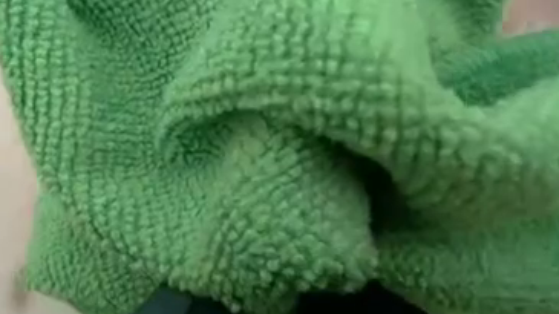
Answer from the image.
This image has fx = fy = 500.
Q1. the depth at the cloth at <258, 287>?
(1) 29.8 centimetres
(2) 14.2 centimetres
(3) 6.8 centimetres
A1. (3)

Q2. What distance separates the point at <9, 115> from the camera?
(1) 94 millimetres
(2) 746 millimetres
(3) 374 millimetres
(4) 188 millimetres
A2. (4)

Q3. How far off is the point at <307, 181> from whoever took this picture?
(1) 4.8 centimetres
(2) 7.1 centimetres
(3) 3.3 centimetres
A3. (2)

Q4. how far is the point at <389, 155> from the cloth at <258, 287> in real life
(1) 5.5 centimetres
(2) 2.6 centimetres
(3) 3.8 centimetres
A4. (2)

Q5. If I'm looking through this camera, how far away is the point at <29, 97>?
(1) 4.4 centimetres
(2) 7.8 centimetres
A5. (2)

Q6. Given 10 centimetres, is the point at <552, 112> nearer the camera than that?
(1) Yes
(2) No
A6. (1)

